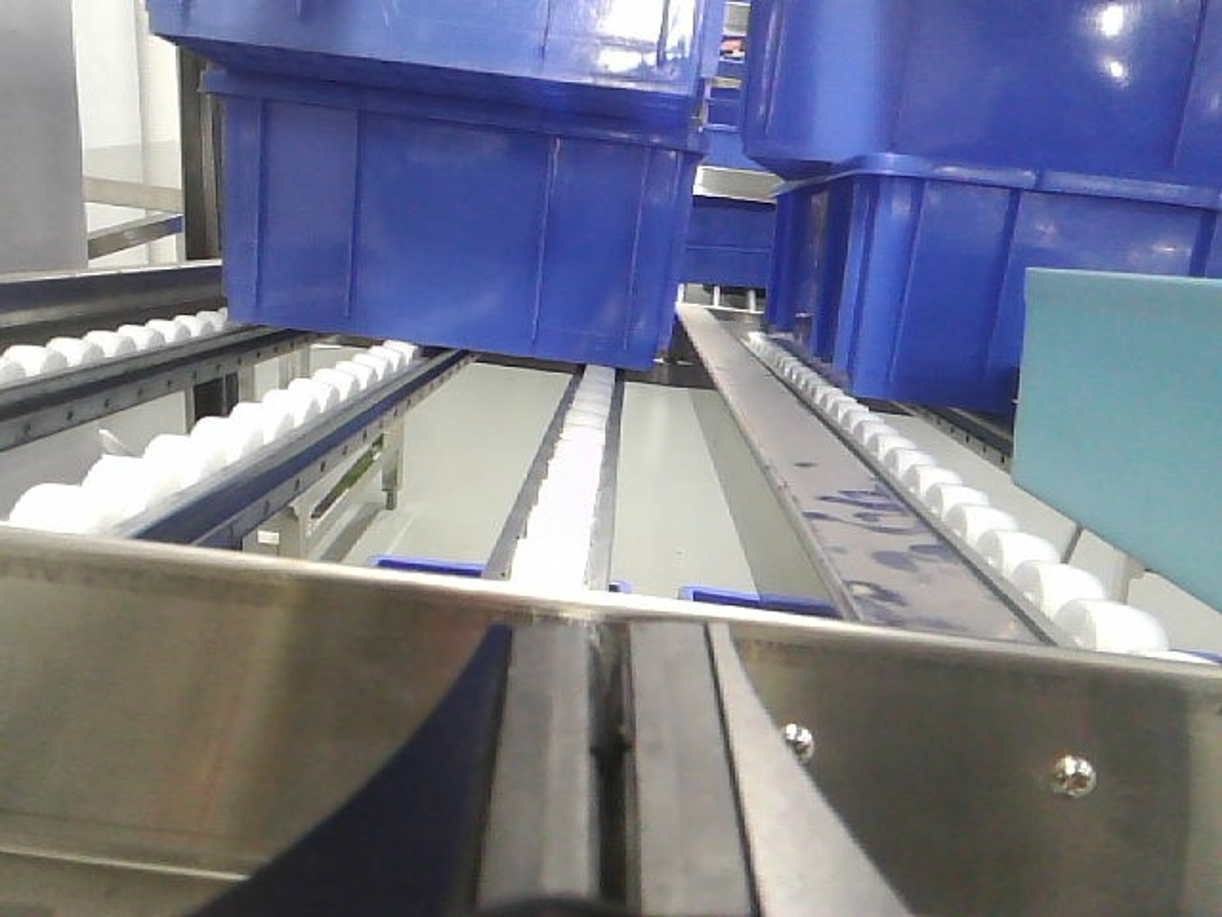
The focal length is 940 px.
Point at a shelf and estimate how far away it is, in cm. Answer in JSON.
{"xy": [774, 459], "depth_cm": 45.3}
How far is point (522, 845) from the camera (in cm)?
7.1
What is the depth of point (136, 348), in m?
0.620
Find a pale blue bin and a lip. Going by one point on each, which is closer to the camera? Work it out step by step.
Pale blue bin: pixel (1129, 411), depth ≈ 39.0 cm
Lip: pixel (249, 707), depth ≈ 19.9 cm
Comparison: 19.9 < 39.0
Closer: lip
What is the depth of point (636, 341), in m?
0.705
